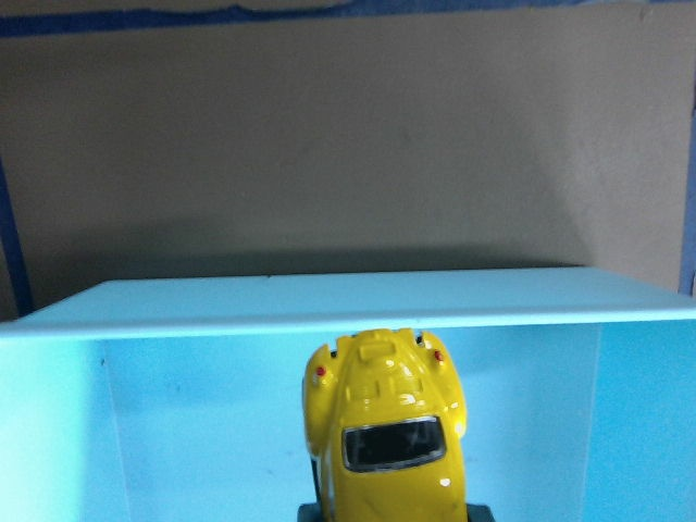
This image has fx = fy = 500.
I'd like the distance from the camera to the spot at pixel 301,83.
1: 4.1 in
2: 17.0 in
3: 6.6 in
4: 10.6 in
4: 10.6 in
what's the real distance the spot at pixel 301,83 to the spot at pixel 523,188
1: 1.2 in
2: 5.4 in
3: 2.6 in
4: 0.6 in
2: 5.4 in
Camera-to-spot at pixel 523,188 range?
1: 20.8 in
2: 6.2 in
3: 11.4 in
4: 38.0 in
3: 11.4 in
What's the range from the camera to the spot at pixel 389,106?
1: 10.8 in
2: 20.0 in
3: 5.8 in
1: 10.8 in
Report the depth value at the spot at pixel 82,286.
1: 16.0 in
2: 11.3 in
2: 11.3 in
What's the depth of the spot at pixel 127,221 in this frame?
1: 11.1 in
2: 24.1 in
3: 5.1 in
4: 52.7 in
1: 11.1 in
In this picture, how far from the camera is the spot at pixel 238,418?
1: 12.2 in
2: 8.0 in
1: 12.2 in
